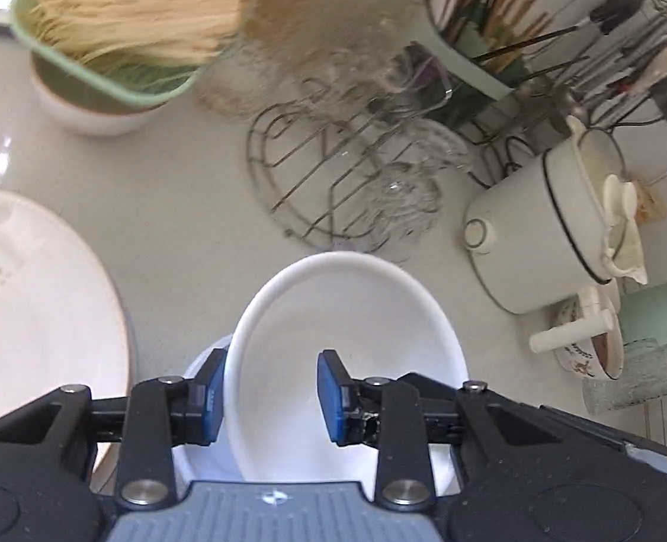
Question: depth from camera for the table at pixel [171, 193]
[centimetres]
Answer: about 32.0 cm

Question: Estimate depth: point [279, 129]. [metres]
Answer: about 0.408 m

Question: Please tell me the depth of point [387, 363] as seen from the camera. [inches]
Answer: about 8.2 in

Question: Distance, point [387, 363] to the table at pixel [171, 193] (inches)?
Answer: about 8.4 in

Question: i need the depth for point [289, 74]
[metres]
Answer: about 0.358 m

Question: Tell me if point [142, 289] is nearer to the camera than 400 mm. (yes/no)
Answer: yes

